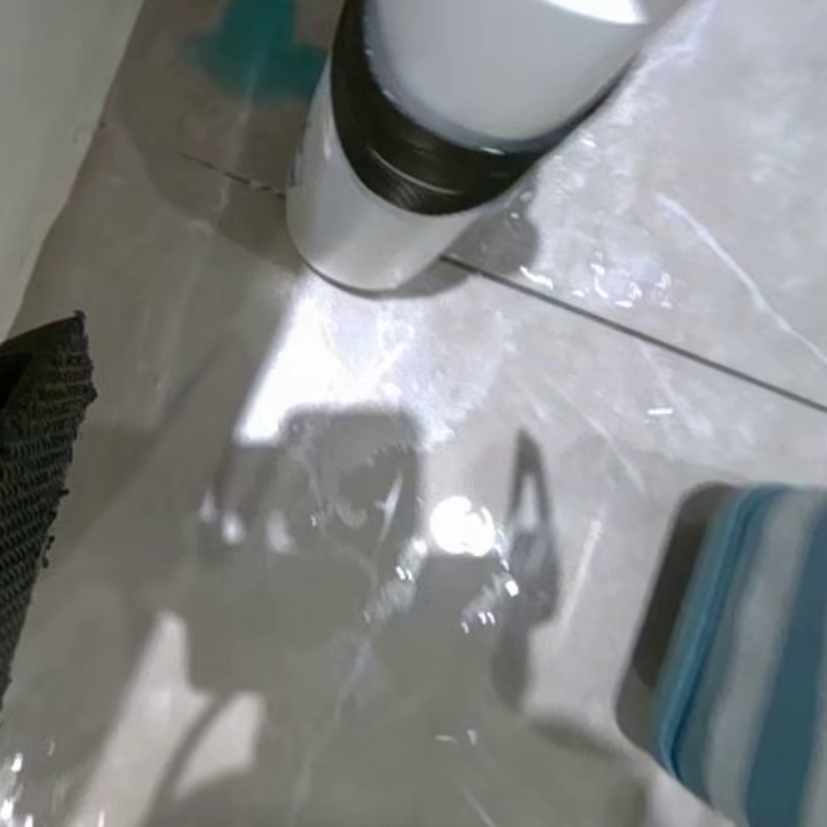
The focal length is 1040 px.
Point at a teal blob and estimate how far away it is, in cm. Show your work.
Position in the image: (265, 68)
Edge pixels: (226, 91), (294, 21)
Size in the image = √((294 − 226)² + (91 − 21)²) = 98 px
Actual size ≈ 3.7 cm
Distance = focal length × actual size / size in the image = 1040 × 3.7 / 98 = 39.3 cm
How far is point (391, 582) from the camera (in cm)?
37.7
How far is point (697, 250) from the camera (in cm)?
40.3
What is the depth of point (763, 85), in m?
0.410
